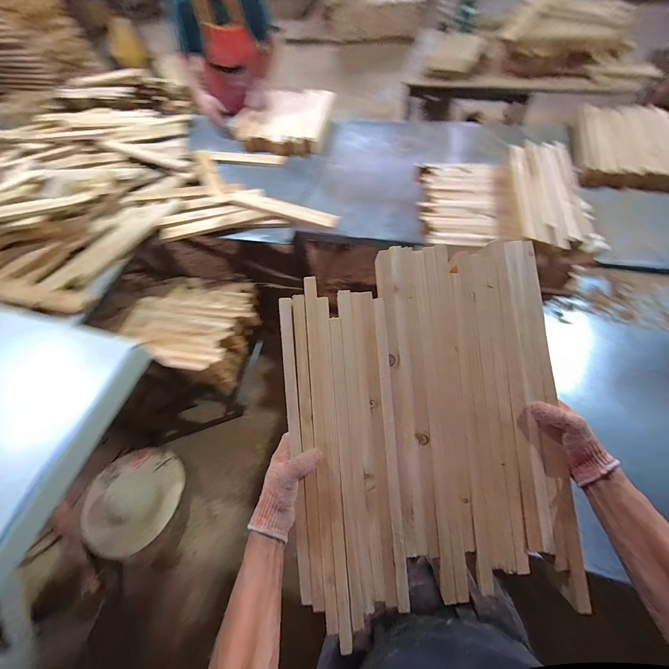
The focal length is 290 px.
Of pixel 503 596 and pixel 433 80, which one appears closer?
pixel 503 596

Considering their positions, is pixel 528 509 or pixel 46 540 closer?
pixel 528 509

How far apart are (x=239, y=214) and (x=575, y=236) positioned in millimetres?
1195

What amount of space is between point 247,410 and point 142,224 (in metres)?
1.013

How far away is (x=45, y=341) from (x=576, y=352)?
1767mm

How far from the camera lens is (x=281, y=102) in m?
1.626

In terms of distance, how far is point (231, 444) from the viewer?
144.9 centimetres

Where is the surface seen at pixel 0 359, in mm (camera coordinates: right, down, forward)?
(-1043, 80, 909)

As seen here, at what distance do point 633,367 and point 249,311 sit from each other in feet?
4.264

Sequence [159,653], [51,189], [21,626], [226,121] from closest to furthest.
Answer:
1. [21,626]
2. [159,653]
3. [51,189]
4. [226,121]

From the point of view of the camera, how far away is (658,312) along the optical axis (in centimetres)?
95.2

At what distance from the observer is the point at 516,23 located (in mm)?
1537

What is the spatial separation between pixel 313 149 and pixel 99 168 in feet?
3.271

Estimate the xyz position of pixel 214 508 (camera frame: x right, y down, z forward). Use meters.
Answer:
(-0.558, 0.809, 1.347)

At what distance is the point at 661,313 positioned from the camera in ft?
3.109

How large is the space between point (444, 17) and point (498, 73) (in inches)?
25.21

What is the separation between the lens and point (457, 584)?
1.497 ft

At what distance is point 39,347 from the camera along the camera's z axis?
0.978m

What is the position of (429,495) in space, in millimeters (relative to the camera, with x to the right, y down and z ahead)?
(153, 260, 470)

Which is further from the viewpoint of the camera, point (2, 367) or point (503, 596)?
point (2, 367)

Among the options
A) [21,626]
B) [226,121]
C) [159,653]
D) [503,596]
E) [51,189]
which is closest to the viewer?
[503,596]

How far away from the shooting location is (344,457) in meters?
0.472

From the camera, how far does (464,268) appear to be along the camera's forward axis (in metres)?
0.490
